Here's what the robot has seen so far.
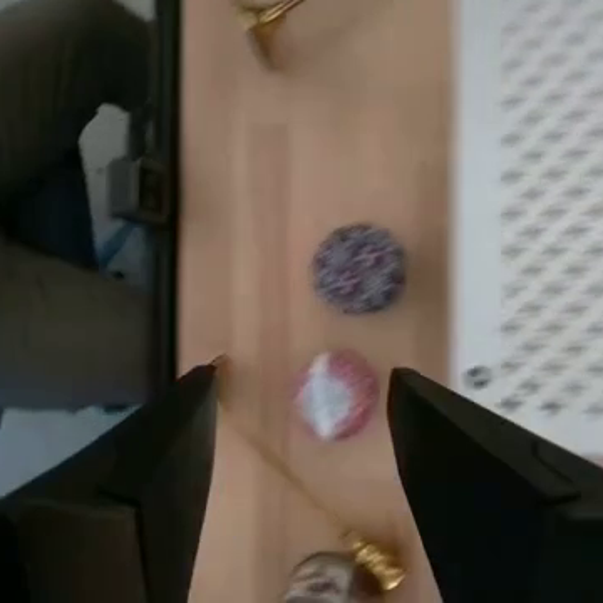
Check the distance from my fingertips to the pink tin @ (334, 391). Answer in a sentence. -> The distance from the fingertips to the pink tin @ (334, 391) is 25.8 cm.
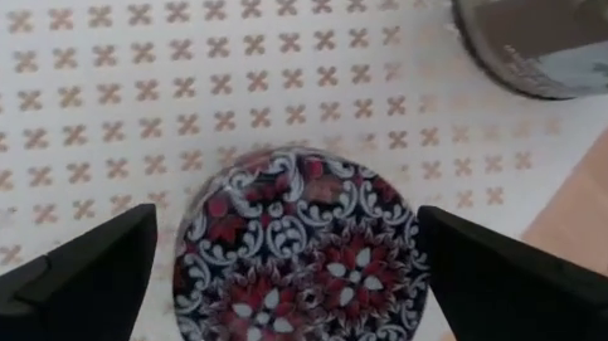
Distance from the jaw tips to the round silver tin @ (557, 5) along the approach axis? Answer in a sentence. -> The approach-axis offset between the TCP and the round silver tin @ (557, 5) is 0.9 cm.
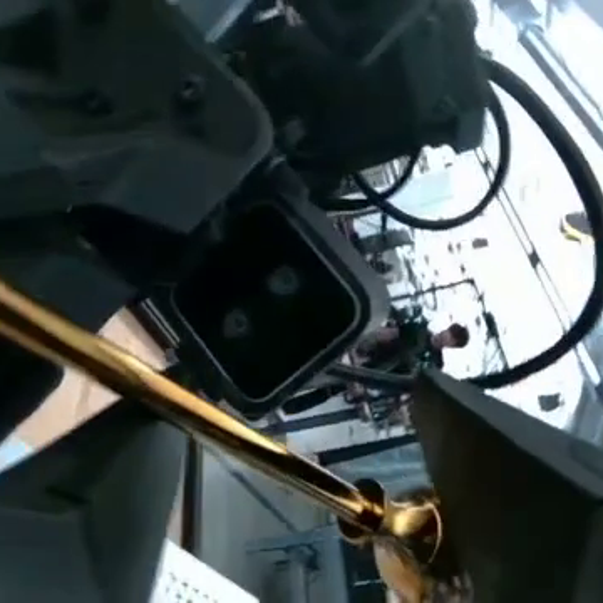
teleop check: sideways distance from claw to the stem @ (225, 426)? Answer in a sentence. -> Centering the tool tip on the stem @ (225, 426) calls for a sideways translation of 1.6 cm to the left.
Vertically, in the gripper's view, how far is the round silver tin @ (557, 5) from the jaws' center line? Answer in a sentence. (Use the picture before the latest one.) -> The gripper's vertical error to the round silver tin @ (557, 5), expressed in its own frame, is 5.5 cm up.
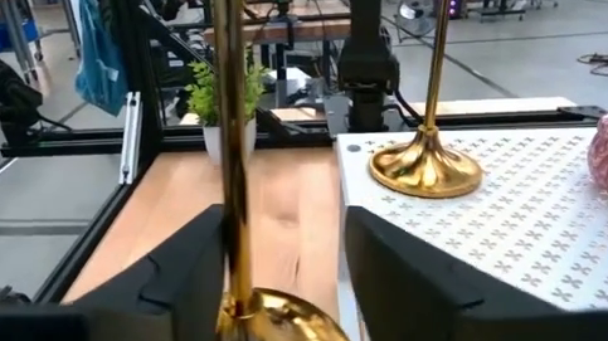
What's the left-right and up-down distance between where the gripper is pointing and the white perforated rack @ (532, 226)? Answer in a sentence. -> To line the gripper up with the white perforated rack @ (532, 226), it should move 12.8 cm to the right and 4.8 cm down.
